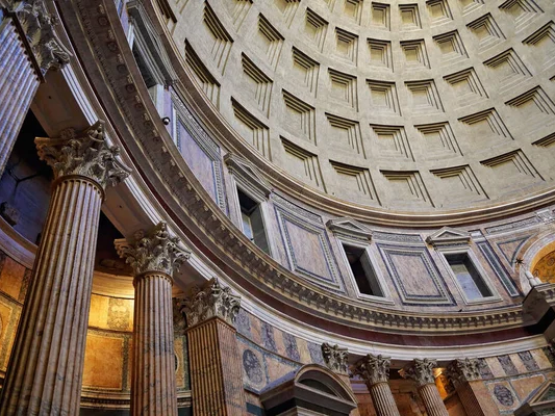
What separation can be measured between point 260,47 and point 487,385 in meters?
15.8

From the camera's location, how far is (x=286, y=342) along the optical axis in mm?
11575

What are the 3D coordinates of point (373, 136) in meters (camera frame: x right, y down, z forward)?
(4.85, -3.61, 22.91)

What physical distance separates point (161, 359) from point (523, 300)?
14568 millimetres

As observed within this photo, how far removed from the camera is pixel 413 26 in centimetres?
2511

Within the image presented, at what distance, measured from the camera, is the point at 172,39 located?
13.7 metres

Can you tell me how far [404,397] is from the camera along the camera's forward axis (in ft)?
53.2

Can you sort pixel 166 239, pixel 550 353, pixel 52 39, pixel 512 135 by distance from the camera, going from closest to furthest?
pixel 52 39 → pixel 166 239 → pixel 550 353 → pixel 512 135

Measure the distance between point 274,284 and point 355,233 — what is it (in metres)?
6.78

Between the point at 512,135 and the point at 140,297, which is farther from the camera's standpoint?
the point at 512,135

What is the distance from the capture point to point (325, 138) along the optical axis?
21.1 m

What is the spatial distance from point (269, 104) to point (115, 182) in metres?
12.7

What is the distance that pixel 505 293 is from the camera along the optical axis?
17330 mm

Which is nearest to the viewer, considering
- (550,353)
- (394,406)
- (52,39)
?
(52,39)

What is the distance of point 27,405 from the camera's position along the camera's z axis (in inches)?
167

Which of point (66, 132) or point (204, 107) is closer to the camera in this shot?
point (66, 132)

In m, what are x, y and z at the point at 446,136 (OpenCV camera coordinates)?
(8.79, -3.72, 23.52)

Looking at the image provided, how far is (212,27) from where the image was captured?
17317mm

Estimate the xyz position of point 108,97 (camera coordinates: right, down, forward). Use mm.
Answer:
(-2889, -1900, 7847)

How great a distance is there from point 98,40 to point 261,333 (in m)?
7.16

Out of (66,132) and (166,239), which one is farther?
(166,239)

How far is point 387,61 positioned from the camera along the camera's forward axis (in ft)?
81.3

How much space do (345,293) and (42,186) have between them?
9.45 meters
